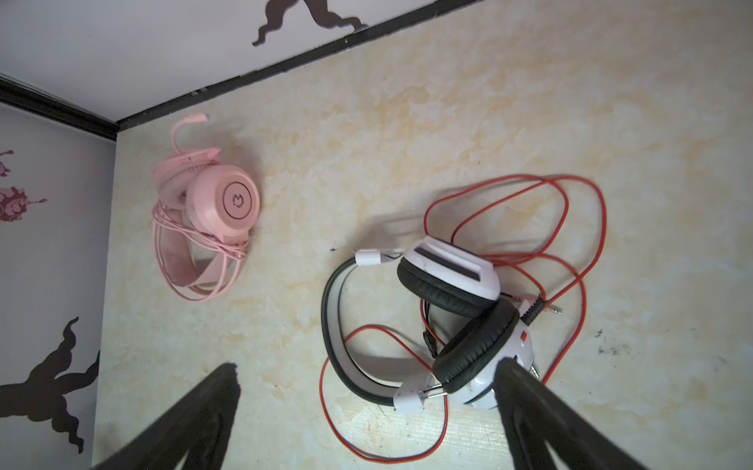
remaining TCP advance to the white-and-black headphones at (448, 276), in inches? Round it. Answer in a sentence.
Moving straight along its axis, the tool tip reaches the level of the white-and-black headphones at (448, 276) after 5 inches.
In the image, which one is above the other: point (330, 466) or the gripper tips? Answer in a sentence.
In the image, the gripper tips are above point (330, 466).
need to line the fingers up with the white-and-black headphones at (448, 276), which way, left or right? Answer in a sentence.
Compared with the jaws, the white-and-black headphones at (448, 276) is off to the right.
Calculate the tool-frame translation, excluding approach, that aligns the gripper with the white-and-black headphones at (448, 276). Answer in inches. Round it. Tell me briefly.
It's 3 inches to the right and 2 inches down.
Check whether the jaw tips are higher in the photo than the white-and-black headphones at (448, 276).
No.
